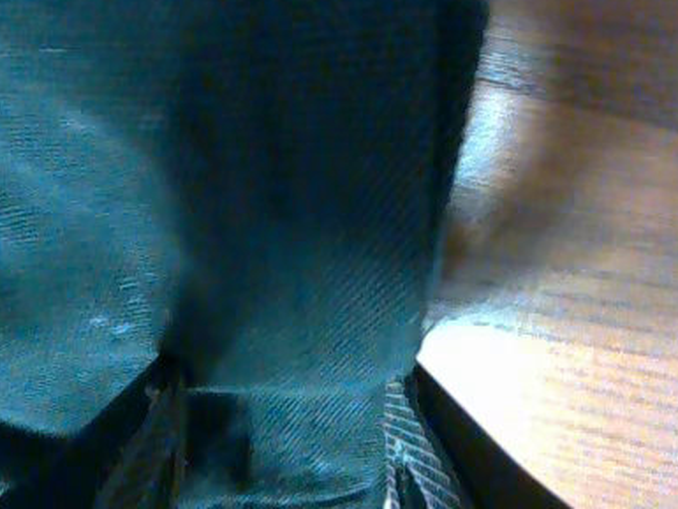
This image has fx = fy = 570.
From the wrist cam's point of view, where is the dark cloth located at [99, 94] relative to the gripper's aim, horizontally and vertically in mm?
25 left, 51 up
